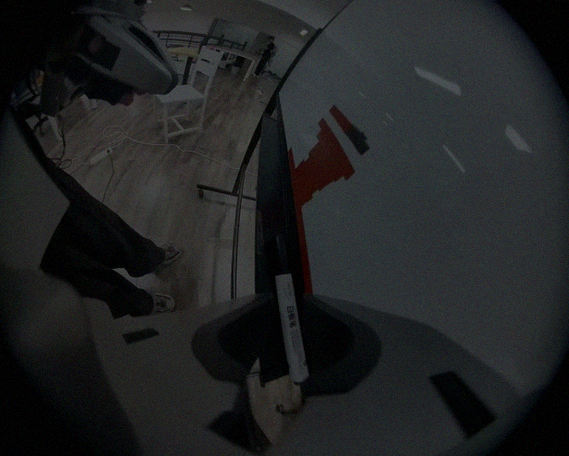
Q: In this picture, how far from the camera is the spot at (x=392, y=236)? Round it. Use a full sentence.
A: The picture puts the spot at (x=392, y=236) at a depth of 7 centimeters.
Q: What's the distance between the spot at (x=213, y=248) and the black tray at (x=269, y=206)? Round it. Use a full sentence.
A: The distance of the spot at (x=213, y=248) from the black tray at (x=269, y=206) is about 91 centimeters.
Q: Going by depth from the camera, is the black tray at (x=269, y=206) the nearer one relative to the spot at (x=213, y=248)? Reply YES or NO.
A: YES.
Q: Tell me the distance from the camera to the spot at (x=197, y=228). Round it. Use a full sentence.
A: The distance between the lens and the spot at (x=197, y=228) is 88 centimeters.
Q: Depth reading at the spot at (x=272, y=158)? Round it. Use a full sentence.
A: In this image, the depth of the spot at (x=272, y=158) is roughly 20 centimeters.
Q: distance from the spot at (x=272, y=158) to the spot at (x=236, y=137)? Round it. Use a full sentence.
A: Taking depth into account, the spot at (x=272, y=158) and the spot at (x=236, y=137) are 172 centimeters apart.
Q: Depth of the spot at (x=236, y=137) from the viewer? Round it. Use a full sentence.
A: In camera coordinates, the spot at (x=236, y=137) has a depth of 145 centimeters.
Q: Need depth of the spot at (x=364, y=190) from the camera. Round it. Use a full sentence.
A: The estimated depth of the spot at (x=364, y=190) from the camera is 9 centimeters.
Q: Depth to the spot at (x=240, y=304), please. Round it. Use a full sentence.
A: The spot at (x=240, y=304) sits 8 centimeters from the camera.
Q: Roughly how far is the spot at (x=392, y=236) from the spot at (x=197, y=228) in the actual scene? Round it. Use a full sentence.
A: Measured in 3D, the distance from the spot at (x=392, y=236) to the spot at (x=197, y=228) is 108 centimeters.
